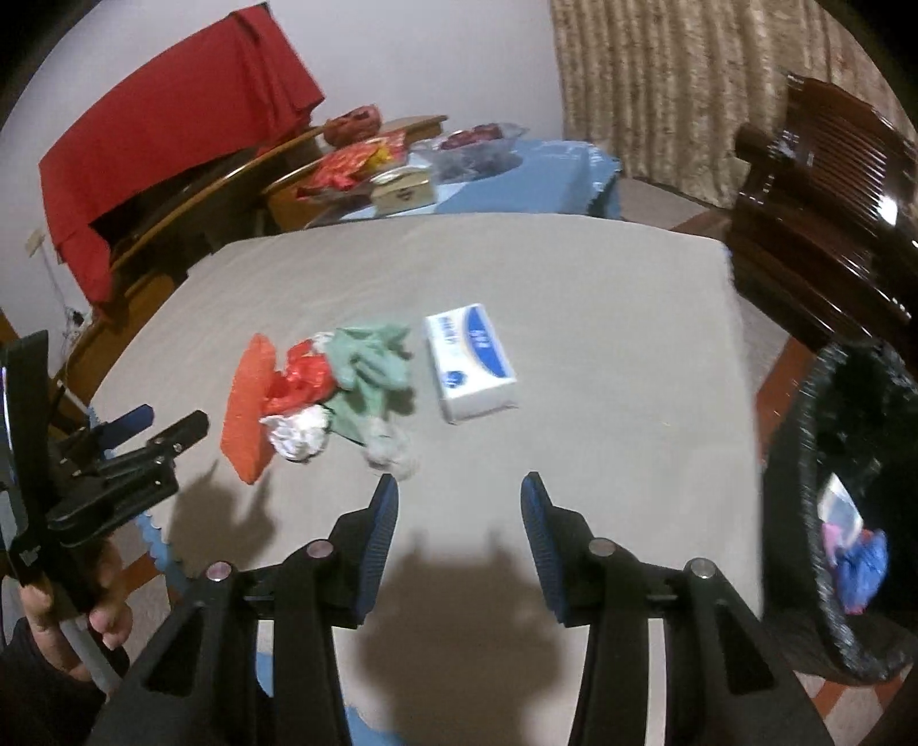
Question: Compared with 0.13 m, is the white-and-blue tissue pack narrower? (yes/no)
Answer: yes

Question: Going from the green glove at (367, 361) to the white-and-blue tissue pack at (471, 358), what are the camera-frame left/right, up/down and forward/back distances? Give it in m.
Answer: 0.084 to the right, 0.002 up and 0.000 forward

